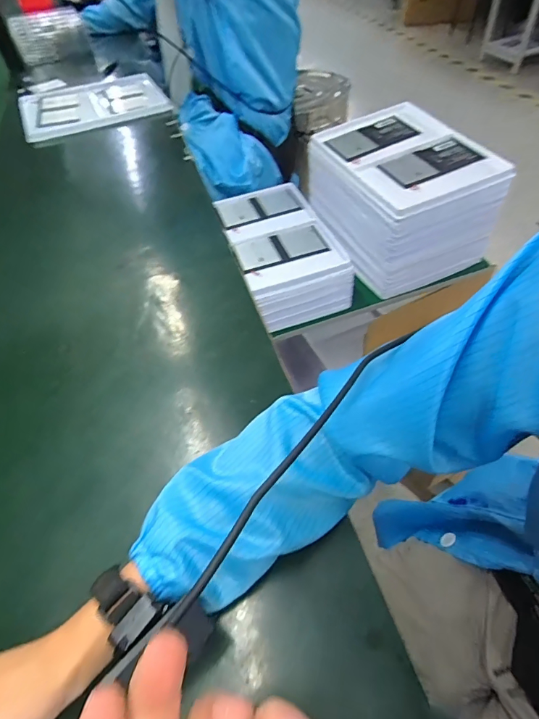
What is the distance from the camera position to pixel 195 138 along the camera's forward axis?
3.384 feet

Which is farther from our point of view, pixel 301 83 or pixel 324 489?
pixel 301 83

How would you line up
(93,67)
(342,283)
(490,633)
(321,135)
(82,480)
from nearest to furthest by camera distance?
(82,480) → (490,633) → (342,283) → (321,135) → (93,67)

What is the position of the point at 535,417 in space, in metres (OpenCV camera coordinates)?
(0.150, 0.032, 0.231)

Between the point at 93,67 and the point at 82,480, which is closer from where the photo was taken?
the point at 82,480

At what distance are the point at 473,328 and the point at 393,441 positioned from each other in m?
0.090

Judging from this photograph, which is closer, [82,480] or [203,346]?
[82,480]

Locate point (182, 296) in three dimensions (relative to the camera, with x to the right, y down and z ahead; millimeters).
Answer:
(-116, -83, 542)

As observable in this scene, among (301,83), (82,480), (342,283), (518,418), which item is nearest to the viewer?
(518,418)

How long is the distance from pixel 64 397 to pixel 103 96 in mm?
918

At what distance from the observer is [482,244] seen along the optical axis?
82.9 centimetres

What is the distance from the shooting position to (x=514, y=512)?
0.441 m

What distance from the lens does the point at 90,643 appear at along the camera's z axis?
0.264m

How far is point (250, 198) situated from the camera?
35.76 inches

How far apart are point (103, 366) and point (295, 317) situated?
40.2 cm

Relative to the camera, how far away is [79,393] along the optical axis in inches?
18.20

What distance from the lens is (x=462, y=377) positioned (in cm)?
25.8

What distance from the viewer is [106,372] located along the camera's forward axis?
480 millimetres

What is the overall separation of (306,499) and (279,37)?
1.015m

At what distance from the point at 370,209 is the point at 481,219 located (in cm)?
22.2

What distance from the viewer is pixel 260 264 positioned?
774 mm

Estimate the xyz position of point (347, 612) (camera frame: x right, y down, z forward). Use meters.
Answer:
(0.060, 0.195, 0.315)

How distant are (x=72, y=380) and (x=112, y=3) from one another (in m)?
1.545
